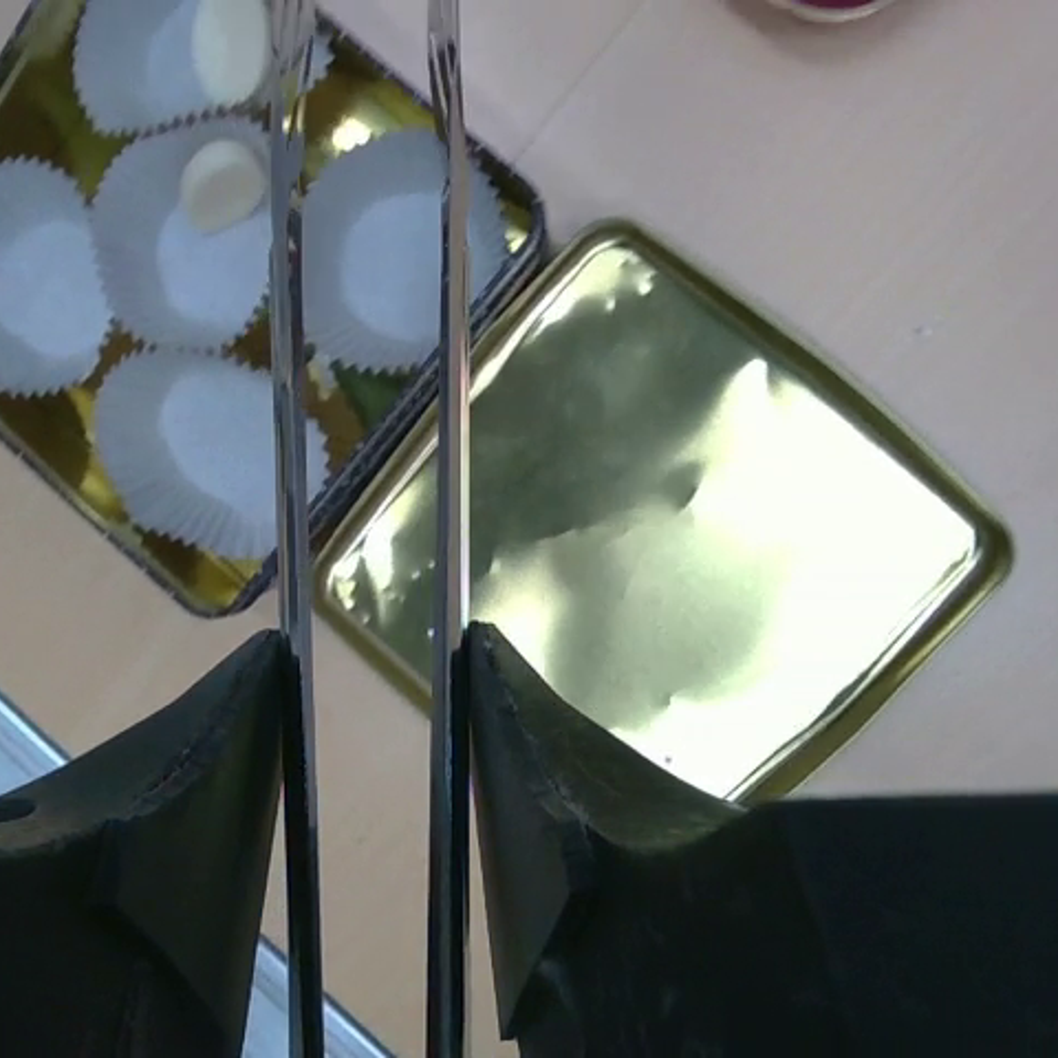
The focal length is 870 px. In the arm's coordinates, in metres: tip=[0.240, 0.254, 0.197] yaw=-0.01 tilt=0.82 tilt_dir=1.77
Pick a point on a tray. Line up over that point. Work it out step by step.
Tray: at (29, 115)
Going straight down, the gripper lands at: (494, 551)
Gap right in the image ≈ -0.154 m
Gap up in the image ≈ 0.151 m
Image right, in the arm's axes = (cos(yaw), sin(yaw)) = (cos(-0.01), sin(-0.01)) = (1.000, -0.010)
Image up, in the arm's axes = (-sin(yaw), cos(yaw)) = (0.010, 1.000)
Move = gap right * image right + gap up * image up = -0.154 * (1.000, -0.010) + 0.151 * (0.010, 1.000) = (-0.152, 0.153) m
Target = tip + move = (0.240, 0.254) + (-0.152, 0.153) = (0.088, 0.407) m
Distance to move = sqrt((-0.152)^2 + 0.153^2) = 0.216 m
Already lined up (within 0.02 m)? 0.216 >= 0.02, so no
